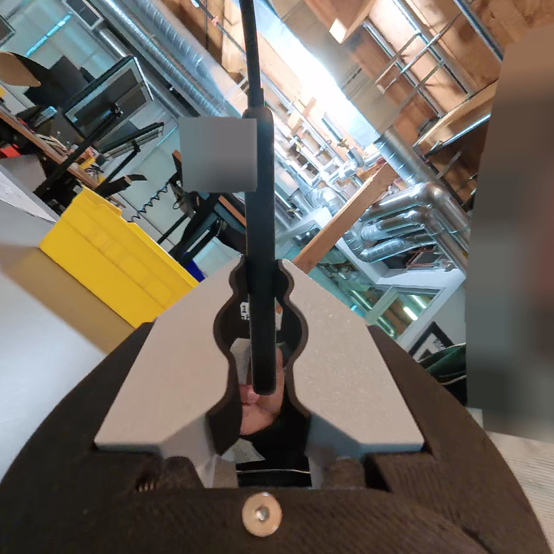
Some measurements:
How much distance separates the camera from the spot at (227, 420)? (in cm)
7cm
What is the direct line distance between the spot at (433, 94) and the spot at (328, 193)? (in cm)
164cm
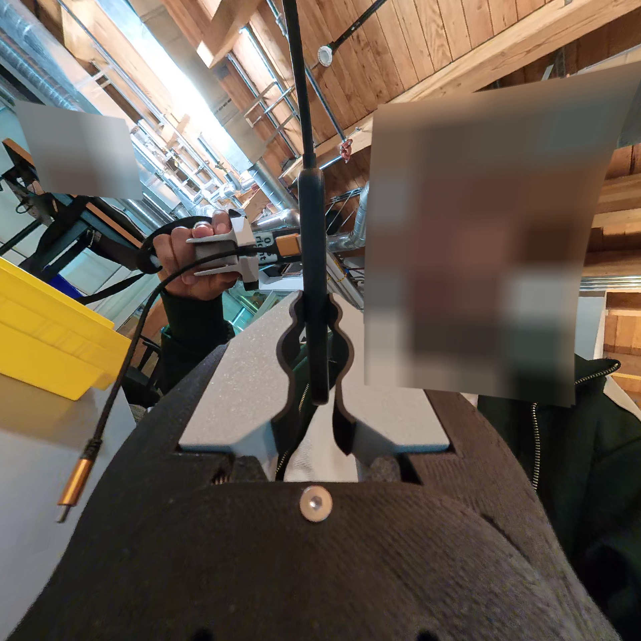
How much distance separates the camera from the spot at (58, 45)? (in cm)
323cm
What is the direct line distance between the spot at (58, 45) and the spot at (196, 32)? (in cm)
205cm
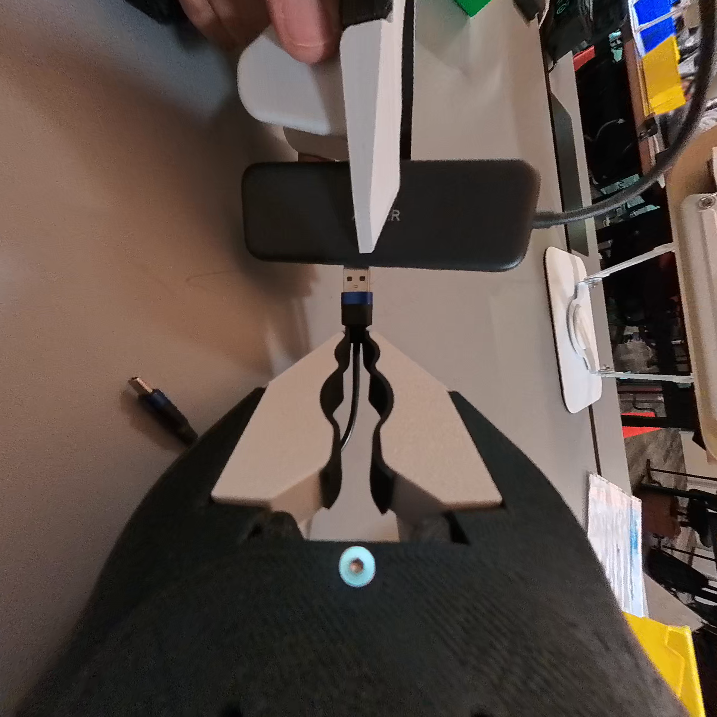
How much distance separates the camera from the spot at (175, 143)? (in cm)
14cm
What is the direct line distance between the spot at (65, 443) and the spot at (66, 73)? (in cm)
14cm
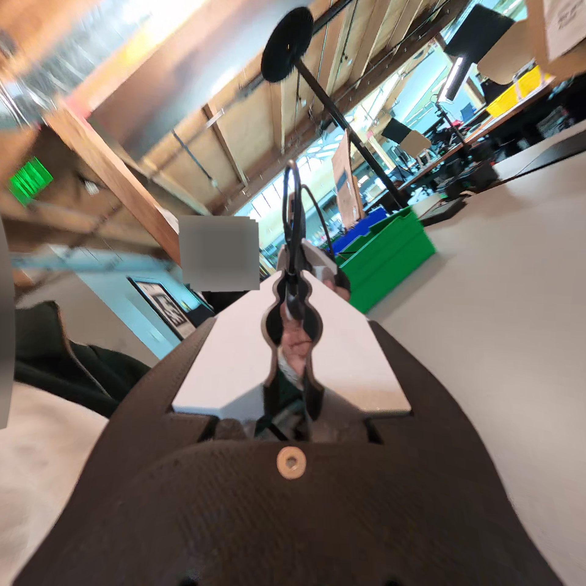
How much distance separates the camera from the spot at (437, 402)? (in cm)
7cm
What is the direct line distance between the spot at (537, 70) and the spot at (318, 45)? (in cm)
418cm
